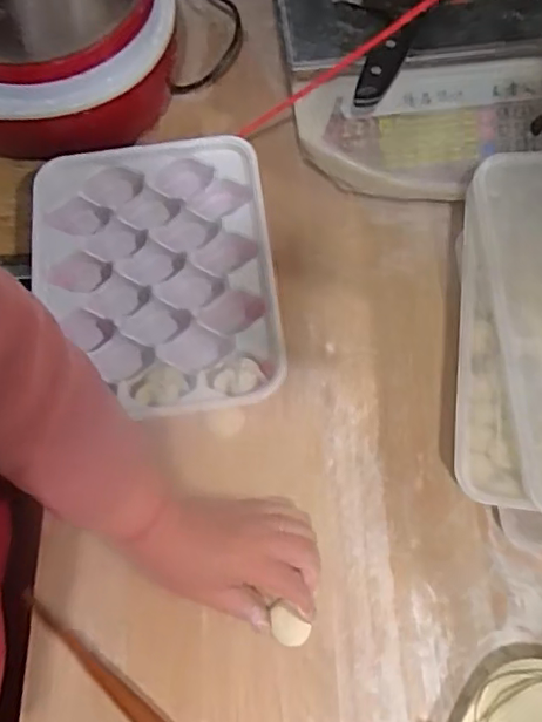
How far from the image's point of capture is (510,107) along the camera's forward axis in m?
0.629

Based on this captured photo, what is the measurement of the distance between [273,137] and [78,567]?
45.7 cm

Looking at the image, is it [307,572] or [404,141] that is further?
[404,141]

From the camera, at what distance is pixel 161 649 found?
54.1 cm

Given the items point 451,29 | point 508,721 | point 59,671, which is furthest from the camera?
point 451,29

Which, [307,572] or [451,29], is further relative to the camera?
[451,29]

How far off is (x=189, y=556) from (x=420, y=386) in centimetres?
25.4

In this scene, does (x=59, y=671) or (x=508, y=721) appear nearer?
(x=508, y=721)

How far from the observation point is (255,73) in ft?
2.411

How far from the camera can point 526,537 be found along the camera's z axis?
0.513 meters

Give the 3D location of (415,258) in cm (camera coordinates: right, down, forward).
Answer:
(14.0, -10.0, 65.9)

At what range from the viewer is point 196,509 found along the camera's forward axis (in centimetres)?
52.9

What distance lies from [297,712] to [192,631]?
100mm

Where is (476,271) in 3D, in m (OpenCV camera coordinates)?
(0.171, -0.075, 0.565)

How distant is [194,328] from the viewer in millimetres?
630

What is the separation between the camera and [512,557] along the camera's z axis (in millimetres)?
545

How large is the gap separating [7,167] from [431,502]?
0.561 metres

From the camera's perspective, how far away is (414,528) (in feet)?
1.847

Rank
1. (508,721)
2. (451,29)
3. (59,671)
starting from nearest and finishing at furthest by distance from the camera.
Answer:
1. (508,721)
2. (59,671)
3. (451,29)

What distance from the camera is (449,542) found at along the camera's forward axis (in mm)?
555

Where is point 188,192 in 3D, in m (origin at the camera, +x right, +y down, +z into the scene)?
(-0.084, -0.172, 0.695)

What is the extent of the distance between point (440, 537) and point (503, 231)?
0.841 feet

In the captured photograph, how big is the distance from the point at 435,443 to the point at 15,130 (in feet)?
1.617
